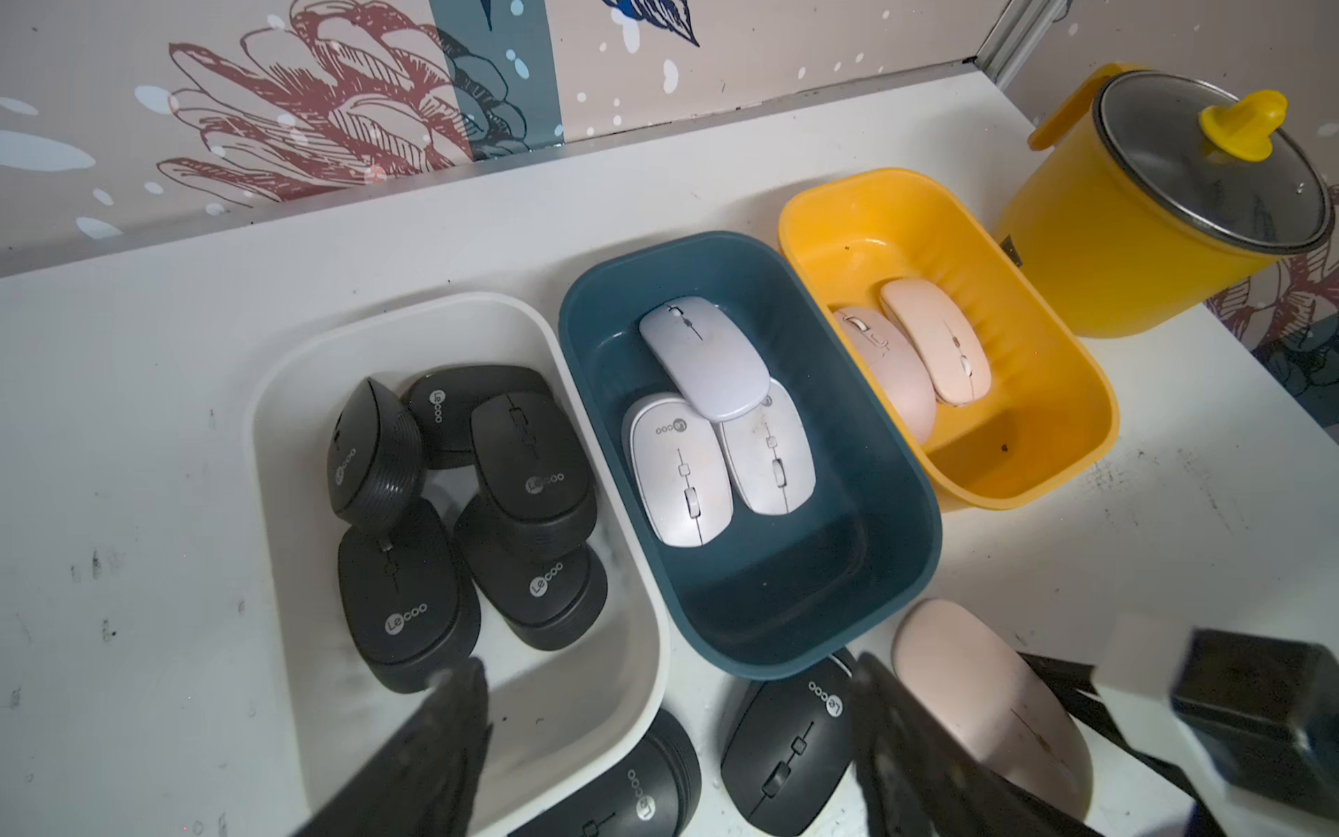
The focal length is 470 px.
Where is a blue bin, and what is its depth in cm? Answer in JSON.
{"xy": [797, 579], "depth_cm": 30.2}
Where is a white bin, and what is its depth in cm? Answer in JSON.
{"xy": [574, 702], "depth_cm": 25.8}
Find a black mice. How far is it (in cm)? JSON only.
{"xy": [788, 751], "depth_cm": 24.5}
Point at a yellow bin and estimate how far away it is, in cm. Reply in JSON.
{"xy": [881, 224], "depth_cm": 41.3}
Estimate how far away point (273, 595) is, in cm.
20.8
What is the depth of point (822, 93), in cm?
54.0
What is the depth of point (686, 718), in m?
0.267
